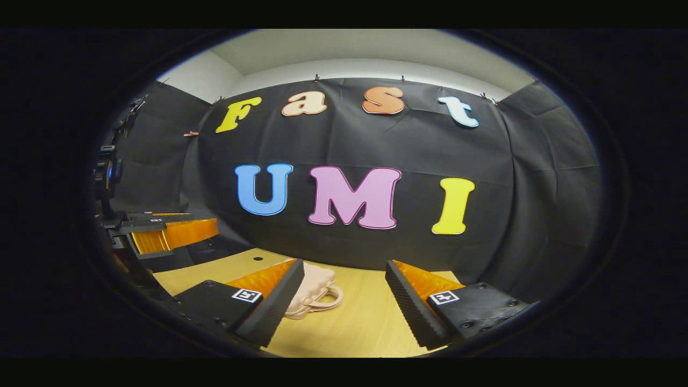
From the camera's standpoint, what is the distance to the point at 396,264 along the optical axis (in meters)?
0.131

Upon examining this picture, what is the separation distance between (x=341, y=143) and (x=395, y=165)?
23.4 centimetres

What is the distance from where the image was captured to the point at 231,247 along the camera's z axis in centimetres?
78.1

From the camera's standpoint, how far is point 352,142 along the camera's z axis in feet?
1.960

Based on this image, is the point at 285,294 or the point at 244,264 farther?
the point at 244,264

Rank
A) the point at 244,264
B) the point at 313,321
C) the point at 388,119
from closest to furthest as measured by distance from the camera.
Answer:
1. the point at 313,321
2. the point at 388,119
3. the point at 244,264

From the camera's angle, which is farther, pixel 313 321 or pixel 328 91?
pixel 328 91

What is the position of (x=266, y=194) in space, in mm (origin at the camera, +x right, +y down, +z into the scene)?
(-380, -68, 732)

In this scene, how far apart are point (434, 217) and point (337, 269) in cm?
52.2

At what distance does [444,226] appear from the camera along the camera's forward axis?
594 mm

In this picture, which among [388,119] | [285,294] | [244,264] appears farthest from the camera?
[244,264]

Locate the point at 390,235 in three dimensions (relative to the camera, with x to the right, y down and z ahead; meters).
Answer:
(0.190, 0.137, 0.647)

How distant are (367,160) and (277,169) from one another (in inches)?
15.78

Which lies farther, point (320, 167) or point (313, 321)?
point (320, 167)

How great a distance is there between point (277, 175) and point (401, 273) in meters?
0.706

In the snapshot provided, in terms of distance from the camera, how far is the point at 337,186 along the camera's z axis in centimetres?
63.8

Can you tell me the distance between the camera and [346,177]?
0.628 m

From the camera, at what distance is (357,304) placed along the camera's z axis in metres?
0.493

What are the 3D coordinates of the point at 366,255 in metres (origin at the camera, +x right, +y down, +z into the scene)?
(0.097, 0.243, 0.689)

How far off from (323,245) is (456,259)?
2.175ft

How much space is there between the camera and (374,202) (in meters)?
0.626

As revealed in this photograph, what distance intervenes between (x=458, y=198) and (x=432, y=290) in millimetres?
648

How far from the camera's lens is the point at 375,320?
1.284 feet
